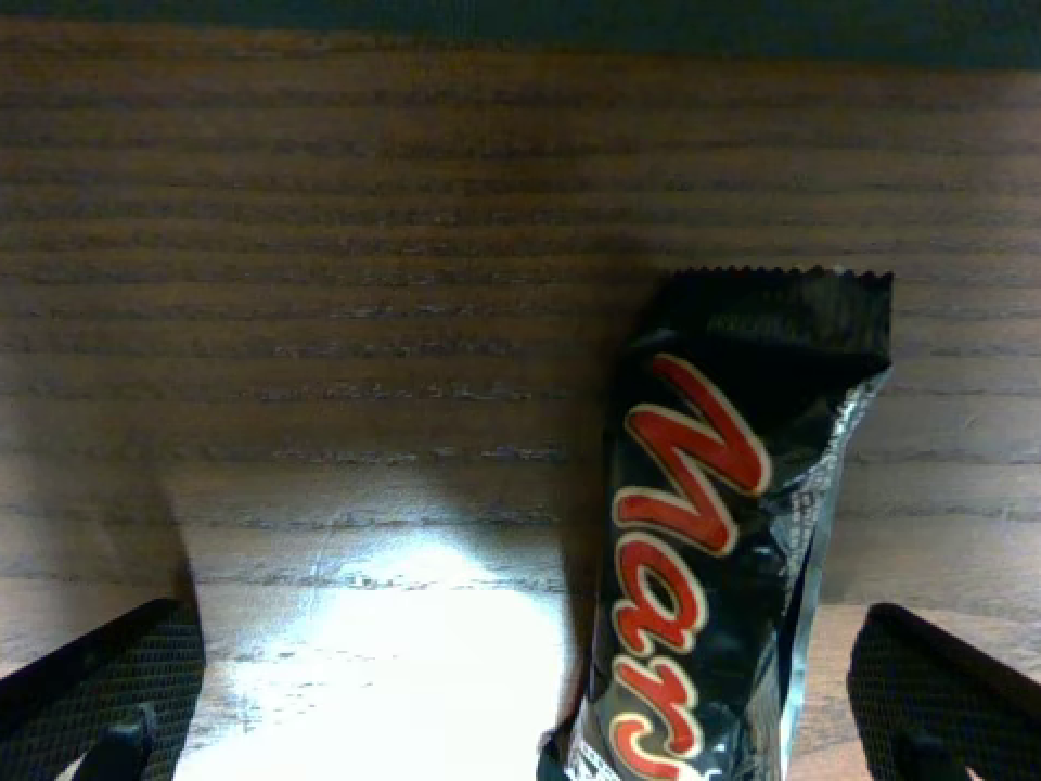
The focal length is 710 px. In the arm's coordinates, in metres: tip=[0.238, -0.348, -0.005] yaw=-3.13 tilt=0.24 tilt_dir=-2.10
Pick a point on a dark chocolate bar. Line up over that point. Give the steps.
Dark chocolate bar: pixel (753, 367)
Spot straight below the gripper: (508, 622)
Gap right in the picture ~ 0.022 m
Gap up in the picture ~ 0.041 m
Picture right, in the arm's axes = (cos(yaw), sin(yaw)) = (cos(-3.13), sin(-3.13)) = (-1.000, -0.012)
Picture up, in the arm's axes = (-sin(yaw), cos(yaw)) = (0.012, -1.000)
Move = gap right * picture right + gap up * picture up = 0.022 * (-1.000, -0.012) + 0.041 * (0.012, -1.000) = (-0.022, -0.041) m
Target = tip + move = (0.238, -0.348) + (-0.022, -0.041) = (0.216, -0.389) m
Distance to move = sqrt((-0.022)**2 + (-0.041)**2) = 0.047 m
Lined up before the move (within 0.02 m)? 0.047 >= 0.02, so no
